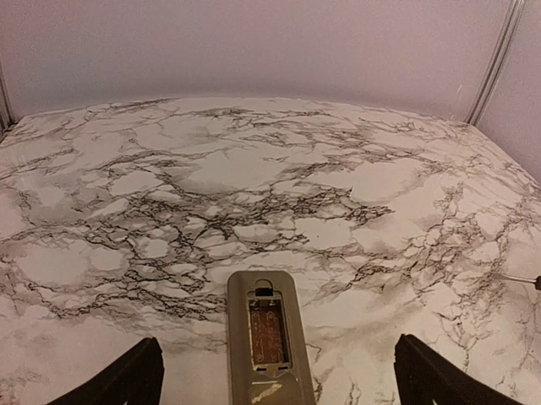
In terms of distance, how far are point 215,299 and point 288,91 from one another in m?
0.464

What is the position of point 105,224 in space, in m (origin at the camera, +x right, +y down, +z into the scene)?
(-0.160, 0.014, 0.235)

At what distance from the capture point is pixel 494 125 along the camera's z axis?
2.128 feet

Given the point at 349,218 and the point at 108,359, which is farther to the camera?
the point at 349,218

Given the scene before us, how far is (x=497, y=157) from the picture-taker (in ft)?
1.775

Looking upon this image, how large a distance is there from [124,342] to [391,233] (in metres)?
0.265

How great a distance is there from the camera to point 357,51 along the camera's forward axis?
0.519 m

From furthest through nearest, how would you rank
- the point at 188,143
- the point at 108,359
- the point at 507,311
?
the point at 188,143, the point at 507,311, the point at 108,359

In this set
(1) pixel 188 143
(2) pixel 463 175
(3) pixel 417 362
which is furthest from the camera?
(2) pixel 463 175

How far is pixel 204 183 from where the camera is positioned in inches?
11.80

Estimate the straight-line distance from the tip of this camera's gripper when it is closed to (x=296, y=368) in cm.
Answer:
7.6

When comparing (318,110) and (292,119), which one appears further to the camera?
(318,110)

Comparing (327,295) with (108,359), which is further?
(327,295)

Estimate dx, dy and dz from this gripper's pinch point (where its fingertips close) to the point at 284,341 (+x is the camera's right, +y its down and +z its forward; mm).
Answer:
(4, 30, 73)

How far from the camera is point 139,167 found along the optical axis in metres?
0.304

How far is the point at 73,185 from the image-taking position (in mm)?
266

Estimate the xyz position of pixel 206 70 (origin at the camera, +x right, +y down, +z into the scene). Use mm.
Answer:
(-128, -256, 477)

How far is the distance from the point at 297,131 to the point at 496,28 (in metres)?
0.694

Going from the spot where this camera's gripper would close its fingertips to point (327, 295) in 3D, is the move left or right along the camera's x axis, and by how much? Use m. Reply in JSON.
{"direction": "right", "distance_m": 0.040}

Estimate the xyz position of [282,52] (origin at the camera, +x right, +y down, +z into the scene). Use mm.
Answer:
(13, -296, 489)

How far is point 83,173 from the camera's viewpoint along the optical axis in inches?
11.11

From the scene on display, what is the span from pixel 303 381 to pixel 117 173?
0.927ft

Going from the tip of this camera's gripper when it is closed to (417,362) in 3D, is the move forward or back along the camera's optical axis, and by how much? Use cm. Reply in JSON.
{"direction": "back", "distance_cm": 1.8}

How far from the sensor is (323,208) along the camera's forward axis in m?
0.297

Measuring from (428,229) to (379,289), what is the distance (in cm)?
12.2

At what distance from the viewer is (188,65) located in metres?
0.460

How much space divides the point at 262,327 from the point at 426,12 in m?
0.687
